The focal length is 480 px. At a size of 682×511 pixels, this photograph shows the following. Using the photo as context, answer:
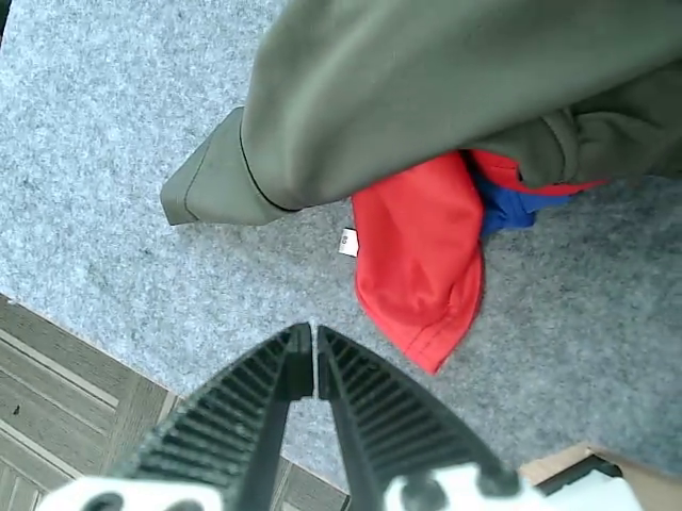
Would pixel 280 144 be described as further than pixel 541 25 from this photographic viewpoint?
Yes

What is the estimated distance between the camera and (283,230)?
0.905 feet

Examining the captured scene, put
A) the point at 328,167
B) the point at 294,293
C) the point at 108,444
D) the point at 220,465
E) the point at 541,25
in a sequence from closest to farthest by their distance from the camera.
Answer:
1. the point at 220,465
2. the point at 541,25
3. the point at 328,167
4. the point at 294,293
5. the point at 108,444

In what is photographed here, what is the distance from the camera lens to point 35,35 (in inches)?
12.62

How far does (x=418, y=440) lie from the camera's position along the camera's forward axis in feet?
0.290

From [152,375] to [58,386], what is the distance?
3.304ft

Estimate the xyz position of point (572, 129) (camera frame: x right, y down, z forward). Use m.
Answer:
(0.080, -0.043, 0.165)

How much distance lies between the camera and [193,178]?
26.5 centimetres

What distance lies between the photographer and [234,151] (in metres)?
0.240

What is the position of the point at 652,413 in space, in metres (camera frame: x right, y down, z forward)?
(0.147, 0.074, 0.225)

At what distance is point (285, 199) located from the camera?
22.5cm

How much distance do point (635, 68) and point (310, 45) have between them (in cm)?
11.0

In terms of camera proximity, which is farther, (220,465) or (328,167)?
(328,167)

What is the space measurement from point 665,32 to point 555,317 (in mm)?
134

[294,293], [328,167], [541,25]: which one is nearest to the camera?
[541,25]

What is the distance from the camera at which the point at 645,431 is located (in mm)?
227

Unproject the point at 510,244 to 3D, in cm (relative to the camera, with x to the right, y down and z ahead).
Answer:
(8.6, -0.6, 23.9)

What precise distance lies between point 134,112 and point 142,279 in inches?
4.12

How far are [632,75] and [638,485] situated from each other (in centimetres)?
19.3

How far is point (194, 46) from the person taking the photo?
28.5cm

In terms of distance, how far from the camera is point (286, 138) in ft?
0.675

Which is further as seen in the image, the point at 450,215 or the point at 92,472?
the point at 92,472

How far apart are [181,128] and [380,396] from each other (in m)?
0.241
